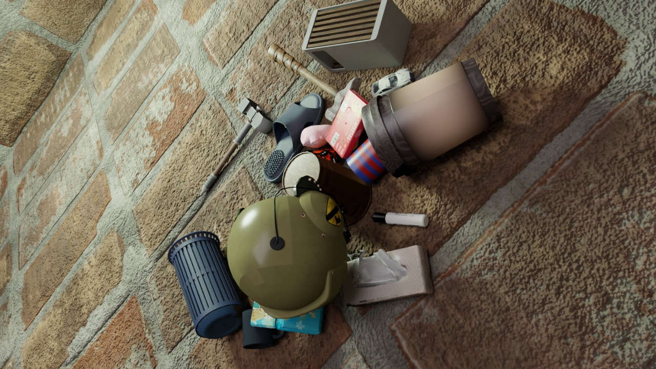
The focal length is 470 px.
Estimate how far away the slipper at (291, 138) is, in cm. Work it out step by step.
Edges: (318, 93), (263, 175)
Real size parallel to the image plane ≈ 25.5 cm
Size in the image = √((318 - 263)² + (175 - 93)²) = 99 px
Distance = focal length · real size / size in the image = 470 · 25.5 / 99 = 121.1 cm
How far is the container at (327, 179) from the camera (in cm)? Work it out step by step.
Edges: (286, 165), (369, 206)
Real size parallel to the image plane ≈ 19.9 cm
Size in the image = √((369 - 286)² + (206 - 165)²) = 93 px
Distance = focal length · real size / size in the image = 470 · 19.9 / 93 = 100.6 cm
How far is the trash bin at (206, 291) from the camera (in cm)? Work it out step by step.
Edges: (188, 233), (226, 335)
Real size parallel to the image plane ≈ 27.4 cm
Size in the image = √((226 - 188)² + (335 - 233)²) = 109 px
Distance = focal length · real size / size in the image = 470 · 27.4 / 109 = 118.1 cm
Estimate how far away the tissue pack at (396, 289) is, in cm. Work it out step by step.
Edges: (344, 283), (430, 269)
Real size parallel to the image plane ≈ 17.1 cm
Size in the image = √((430 - 344)² + (283 - 269)²) = 87 px
Distance = focal length · real size / size in the image = 470 · 17.1 / 87 = 92.4 cm
